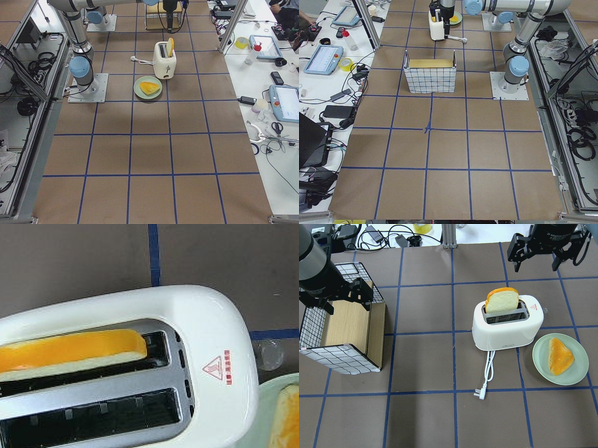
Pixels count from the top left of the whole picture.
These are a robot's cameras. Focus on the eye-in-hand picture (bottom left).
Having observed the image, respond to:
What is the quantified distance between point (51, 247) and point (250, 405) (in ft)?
0.867

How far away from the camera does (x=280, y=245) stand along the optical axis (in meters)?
0.501

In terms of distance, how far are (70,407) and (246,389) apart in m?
0.130

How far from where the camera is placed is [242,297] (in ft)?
1.653

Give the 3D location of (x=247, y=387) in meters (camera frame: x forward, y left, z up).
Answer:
(0.342, -0.069, -0.037)

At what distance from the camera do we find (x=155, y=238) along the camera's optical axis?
0.492 meters

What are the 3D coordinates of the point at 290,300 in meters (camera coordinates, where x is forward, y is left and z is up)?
(0.508, -0.148, 0.037)

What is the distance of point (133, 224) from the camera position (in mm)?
489

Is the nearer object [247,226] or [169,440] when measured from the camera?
[169,440]

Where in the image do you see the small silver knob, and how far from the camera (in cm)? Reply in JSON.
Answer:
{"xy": [269, 350], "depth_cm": 36.7}

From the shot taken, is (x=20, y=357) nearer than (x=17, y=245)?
Yes

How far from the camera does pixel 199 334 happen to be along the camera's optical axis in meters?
0.339

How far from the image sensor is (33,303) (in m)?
0.489

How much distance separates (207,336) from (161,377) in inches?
1.73

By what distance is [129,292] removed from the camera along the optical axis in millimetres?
347

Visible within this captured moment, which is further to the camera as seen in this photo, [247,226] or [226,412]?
[247,226]

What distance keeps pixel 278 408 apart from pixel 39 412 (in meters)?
0.264

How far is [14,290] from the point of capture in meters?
0.487
